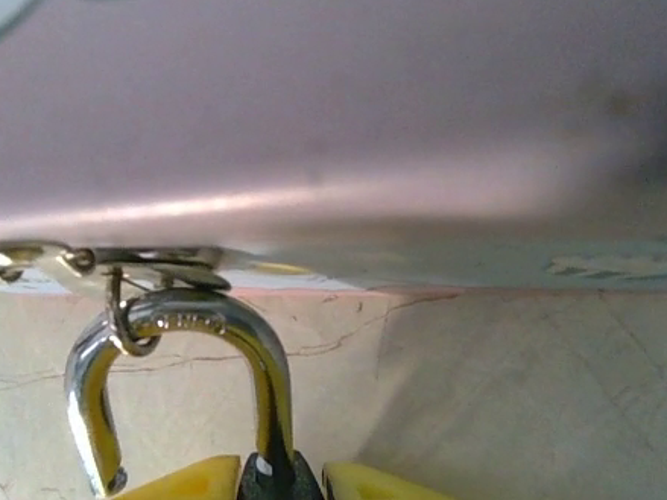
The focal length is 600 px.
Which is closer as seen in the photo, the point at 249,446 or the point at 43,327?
the point at 249,446

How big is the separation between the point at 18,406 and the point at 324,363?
82 millimetres

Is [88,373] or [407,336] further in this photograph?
[407,336]

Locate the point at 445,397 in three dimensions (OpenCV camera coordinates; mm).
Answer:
(17, 22, 92)

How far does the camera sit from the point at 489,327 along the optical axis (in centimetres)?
9.0

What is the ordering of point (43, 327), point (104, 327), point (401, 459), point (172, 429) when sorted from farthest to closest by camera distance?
1. point (43, 327)
2. point (172, 429)
3. point (401, 459)
4. point (104, 327)

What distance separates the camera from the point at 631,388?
0.267ft

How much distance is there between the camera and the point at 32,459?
0.425 ft

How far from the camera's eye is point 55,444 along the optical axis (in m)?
0.127

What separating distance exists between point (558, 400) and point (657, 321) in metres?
0.016

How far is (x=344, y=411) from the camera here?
0.323 feet

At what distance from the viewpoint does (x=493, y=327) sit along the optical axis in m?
0.090

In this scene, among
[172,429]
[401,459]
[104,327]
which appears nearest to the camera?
[104,327]

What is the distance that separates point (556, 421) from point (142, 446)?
7.8cm

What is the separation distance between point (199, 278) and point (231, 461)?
3.2 centimetres

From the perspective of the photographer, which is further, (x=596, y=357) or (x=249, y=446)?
(x=249, y=446)

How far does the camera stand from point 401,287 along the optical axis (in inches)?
3.56

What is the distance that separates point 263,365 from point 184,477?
2.1cm

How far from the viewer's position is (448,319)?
0.093m

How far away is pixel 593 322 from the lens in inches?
3.32

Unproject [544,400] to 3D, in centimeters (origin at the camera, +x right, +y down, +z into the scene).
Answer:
(2.9, 2.1, 8.6)

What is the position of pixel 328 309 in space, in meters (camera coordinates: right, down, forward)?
(-0.001, 0.010, 0.102)

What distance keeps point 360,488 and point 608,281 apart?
0.041m
